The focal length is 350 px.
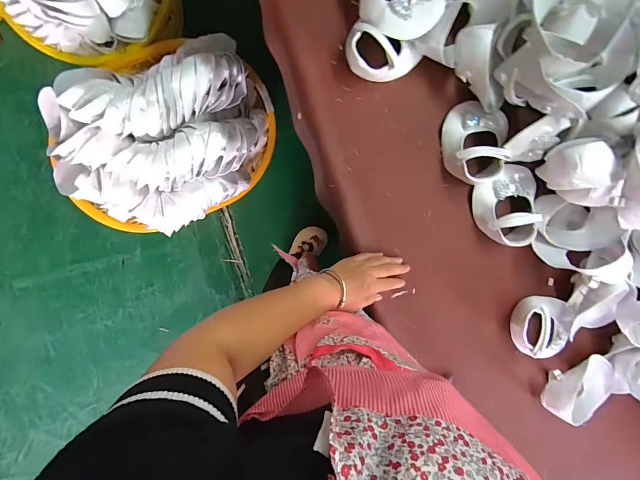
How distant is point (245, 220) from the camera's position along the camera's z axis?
4.330 ft

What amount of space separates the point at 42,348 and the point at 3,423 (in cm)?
32.8

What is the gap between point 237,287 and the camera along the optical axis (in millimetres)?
1336

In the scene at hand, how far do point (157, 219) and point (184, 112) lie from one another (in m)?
0.29

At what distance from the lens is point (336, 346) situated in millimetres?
421

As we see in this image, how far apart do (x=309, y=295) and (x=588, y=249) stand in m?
0.52

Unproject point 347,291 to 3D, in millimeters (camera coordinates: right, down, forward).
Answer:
(43, 79, 543)

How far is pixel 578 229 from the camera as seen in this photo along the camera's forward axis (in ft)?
2.06

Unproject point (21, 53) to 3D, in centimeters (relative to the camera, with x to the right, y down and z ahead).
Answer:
(-98.9, -61.8, 115.4)

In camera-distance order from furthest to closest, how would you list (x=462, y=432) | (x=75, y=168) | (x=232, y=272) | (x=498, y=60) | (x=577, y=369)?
(x=232, y=272) > (x=75, y=168) > (x=577, y=369) > (x=498, y=60) > (x=462, y=432)

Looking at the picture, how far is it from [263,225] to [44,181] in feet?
2.55

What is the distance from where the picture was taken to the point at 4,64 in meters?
1.16

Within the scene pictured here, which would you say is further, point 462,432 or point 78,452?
point 462,432

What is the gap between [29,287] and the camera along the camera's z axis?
1.27 metres

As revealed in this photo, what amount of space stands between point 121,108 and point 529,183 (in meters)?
0.87

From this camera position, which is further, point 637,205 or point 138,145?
point 138,145

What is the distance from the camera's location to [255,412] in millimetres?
324

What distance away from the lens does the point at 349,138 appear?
58.7 centimetres

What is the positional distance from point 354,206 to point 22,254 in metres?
1.30

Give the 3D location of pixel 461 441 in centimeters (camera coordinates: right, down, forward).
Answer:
(8.8, 12.5, 21.6)

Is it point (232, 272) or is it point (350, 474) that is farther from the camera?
point (232, 272)

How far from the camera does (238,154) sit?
2.810ft

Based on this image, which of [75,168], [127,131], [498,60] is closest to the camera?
[498,60]
